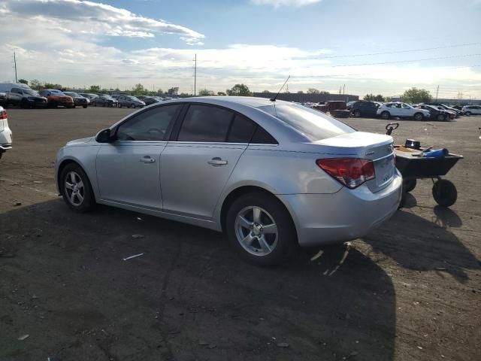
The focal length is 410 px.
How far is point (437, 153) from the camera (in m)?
6.29
